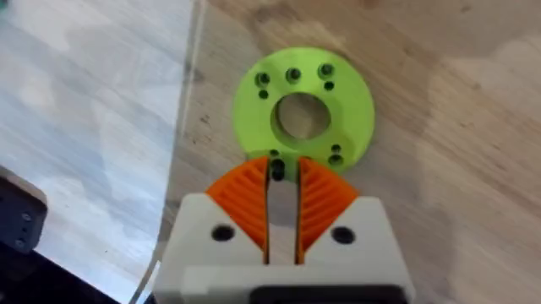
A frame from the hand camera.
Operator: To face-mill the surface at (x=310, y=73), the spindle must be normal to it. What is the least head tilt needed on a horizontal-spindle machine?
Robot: 88°
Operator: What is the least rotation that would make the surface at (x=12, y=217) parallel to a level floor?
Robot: 2°
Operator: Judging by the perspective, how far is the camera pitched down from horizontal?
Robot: 65°
